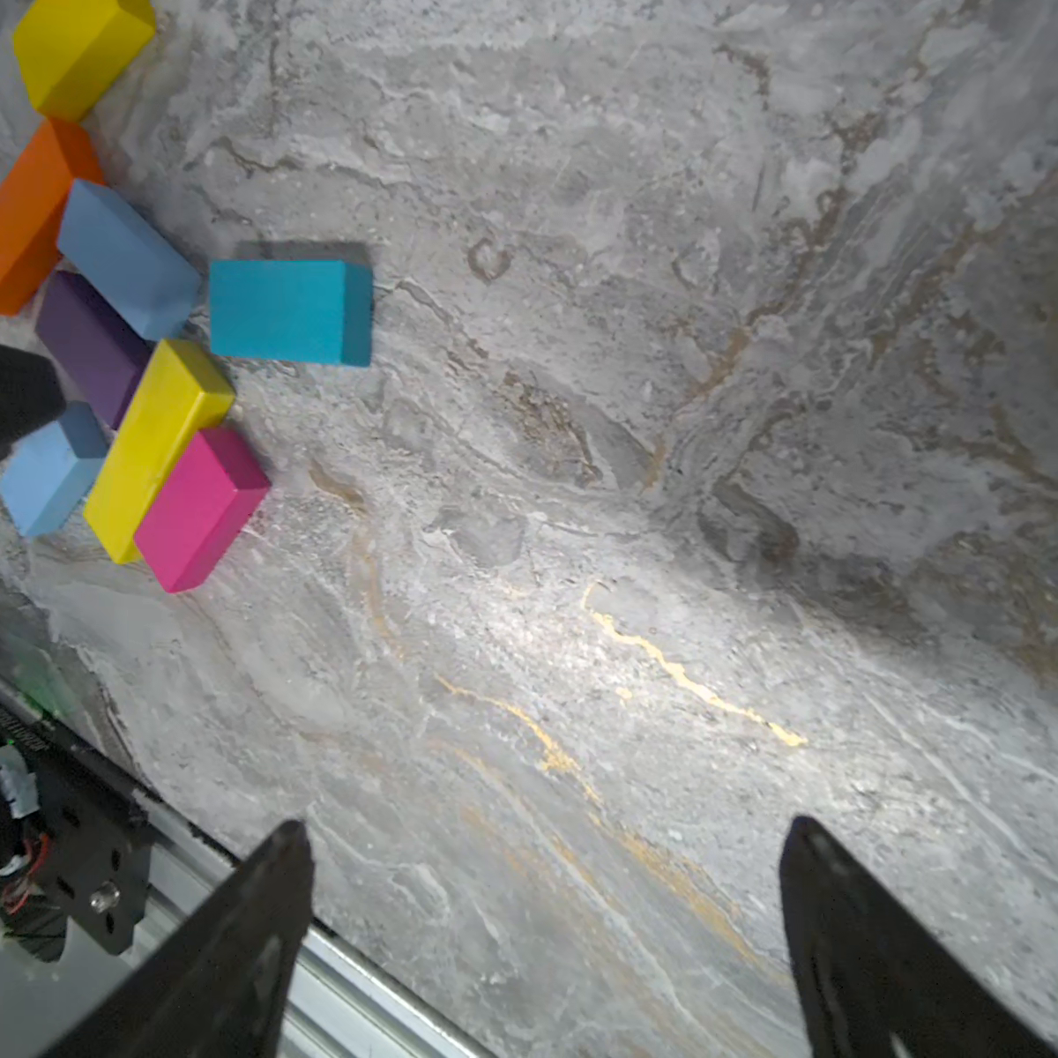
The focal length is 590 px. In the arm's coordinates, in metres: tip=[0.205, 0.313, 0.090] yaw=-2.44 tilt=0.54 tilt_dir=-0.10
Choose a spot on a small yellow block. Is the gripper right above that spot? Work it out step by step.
Small yellow block: at (76, 38)
Where the gripper would land: (666, 681)
Offset right in the image ≈ -0.222 m
Offset up in the image ≈ 0.206 m
Image right, in the arm's axes = (cos(yaw), sin(yaw)) = (cos(-2.44), sin(-2.44)) = (-0.764, -0.645)
Image up, in the arm's axes = (-sin(yaw), cos(yaw)) = (0.645, -0.764)
Move = offset right × image right + offset up × image up = -0.222 × (-0.764, -0.645) + 0.206 × (0.645, -0.764) = (0.302, -0.014) m
Target = tip + move = (0.205, 0.313) + (0.302, -0.014) = (0.507, 0.299) m
Distance to move = √(0.302² + (-0.014)²) = 0.302 m
Lined up (within 0.02 m)? 0.302 ≥ 0.02, so no
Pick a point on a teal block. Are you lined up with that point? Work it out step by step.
Teal block: at (287, 310)
Where the gripper would land: (666, 681)
Offset right in the image ≈ -0.122 m
Offset up in the image ≈ 0.104 m
Image right, in the arm's axes = (cos(yaw), sin(yaw)) = (cos(-2.44), sin(-2.44)) = (-0.764, -0.645)
Image up, in the arm's axes = (-sin(yaw), cos(yaw)) = (0.645, -0.764)
Move = offset right × image right + offset up × image up = -0.122 × (-0.764, -0.645) + 0.104 × (0.645, -0.764) = (0.160, -0.001) m
Target = tip + move = (0.205, 0.313) + (0.160, -0.001) = (0.365, 0.312) m
Distance to move = √(0.160² + (-0.001)²) = 0.160 m
Lined up (within 0.02 m)? 0.160 ≥ 0.02, so no
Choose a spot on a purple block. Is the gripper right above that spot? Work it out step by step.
Purple block: at (93, 343)
Where the gripper would land: (666, 681)
Offset right in the image ≈ -0.229 m
Offset up in the image ≈ 0.102 m
Image right, in the arm's axes = (cos(yaw), sin(yaw)) = (cos(-2.44), sin(-2.44)) = (-0.764, -0.645)
Image up, in the arm's axes = (-sin(yaw), cos(yaw)) = (0.645, -0.764)
Move = offset right × image right + offset up × image up = -0.229 × (-0.764, -0.645) + 0.102 × (0.645, -0.764) = (0.241, 0.070) m
Target = tip + move = (0.205, 0.313) + (0.241, 0.070) = (0.446, 0.383) m
Distance to move = √(0.241² + 0.070²) = 0.251 m
Lined up (within 0.02 m)? 0.251 ≥ 0.02, so no
